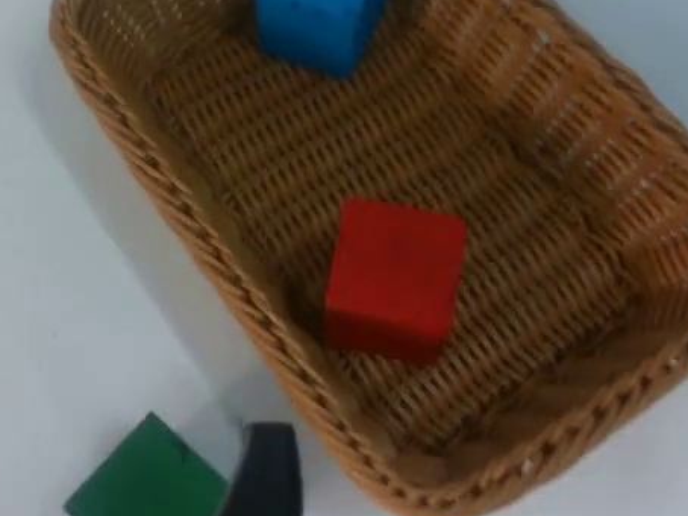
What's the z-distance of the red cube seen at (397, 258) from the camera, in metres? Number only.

0.370

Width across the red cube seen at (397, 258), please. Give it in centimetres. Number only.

4.8

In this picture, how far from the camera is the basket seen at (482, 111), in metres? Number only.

0.455

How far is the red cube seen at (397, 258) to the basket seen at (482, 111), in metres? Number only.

0.124

